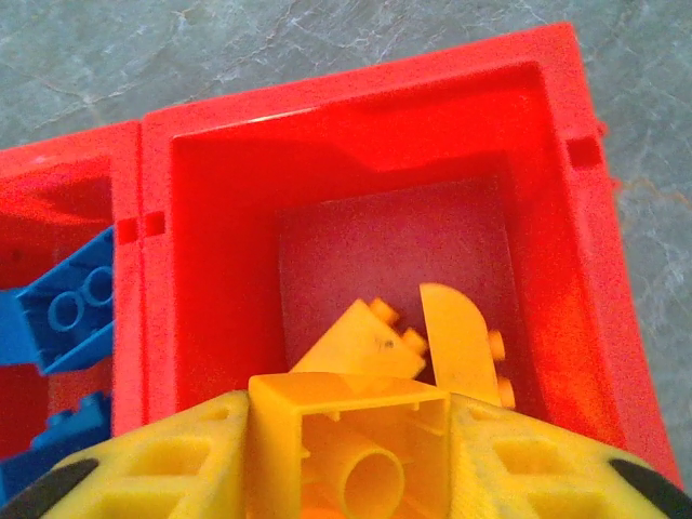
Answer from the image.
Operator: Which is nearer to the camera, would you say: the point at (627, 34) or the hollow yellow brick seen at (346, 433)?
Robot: In the depth comparison of the point at (627, 34) and the hollow yellow brick seen at (346, 433), the closer one is the hollow yellow brick seen at (346, 433).
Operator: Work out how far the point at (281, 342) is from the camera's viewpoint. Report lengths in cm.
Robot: Looking through the camera, the point at (281, 342) is about 17.9cm away.
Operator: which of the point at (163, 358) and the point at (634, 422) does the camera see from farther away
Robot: Given the point at (163, 358) and the point at (634, 422), the farther one from the lens is the point at (163, 358).
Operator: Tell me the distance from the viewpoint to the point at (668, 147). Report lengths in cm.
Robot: From the lens, the point at (668, 147) is about 16.6cm away.
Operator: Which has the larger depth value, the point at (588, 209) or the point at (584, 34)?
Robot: Ranking the point at (588, 209) and the point at (584, 34) by depth, the farther comes out as the point at (584, 34).
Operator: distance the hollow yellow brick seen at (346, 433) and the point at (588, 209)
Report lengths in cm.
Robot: The distance separating the hollow yellow brick seen at (346, 433) and the point at (588, 209) is roughly 7.3cm.
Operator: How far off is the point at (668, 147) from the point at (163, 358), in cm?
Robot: From the point at (163, 358) to the point at (668, 147) it is 19.6cm.
